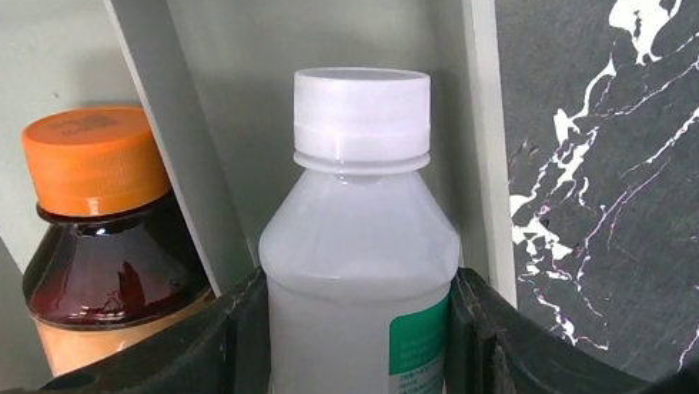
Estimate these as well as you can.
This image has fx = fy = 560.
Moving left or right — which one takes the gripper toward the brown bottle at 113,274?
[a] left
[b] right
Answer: a
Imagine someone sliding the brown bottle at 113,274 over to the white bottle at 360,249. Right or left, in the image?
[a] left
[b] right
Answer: b
